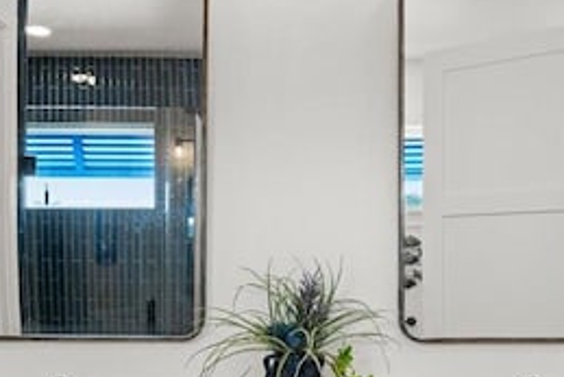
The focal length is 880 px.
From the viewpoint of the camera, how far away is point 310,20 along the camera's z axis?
200cm

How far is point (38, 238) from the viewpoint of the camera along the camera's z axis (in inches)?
76.3

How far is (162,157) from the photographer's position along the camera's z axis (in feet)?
6.39

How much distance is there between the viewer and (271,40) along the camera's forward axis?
6.55 ft

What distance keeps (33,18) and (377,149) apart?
2.65ft

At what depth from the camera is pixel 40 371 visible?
1929 mm

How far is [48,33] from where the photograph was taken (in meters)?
1.98

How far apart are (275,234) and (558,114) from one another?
26.6 inches

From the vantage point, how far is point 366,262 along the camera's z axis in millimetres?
1948

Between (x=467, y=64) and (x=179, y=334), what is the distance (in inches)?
34.1

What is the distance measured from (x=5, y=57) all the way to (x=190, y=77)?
1.34 ft

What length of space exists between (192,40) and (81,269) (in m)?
0.56

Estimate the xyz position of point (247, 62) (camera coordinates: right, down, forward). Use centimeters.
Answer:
(-8, -27, 199)

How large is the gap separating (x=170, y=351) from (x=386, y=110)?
0.72m

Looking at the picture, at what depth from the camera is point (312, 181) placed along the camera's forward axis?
197cm

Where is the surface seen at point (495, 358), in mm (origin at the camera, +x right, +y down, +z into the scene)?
(475, 378, 1921)

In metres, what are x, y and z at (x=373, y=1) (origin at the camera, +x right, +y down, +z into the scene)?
(0.20, -0.41, 2.00)

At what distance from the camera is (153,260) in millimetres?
1934
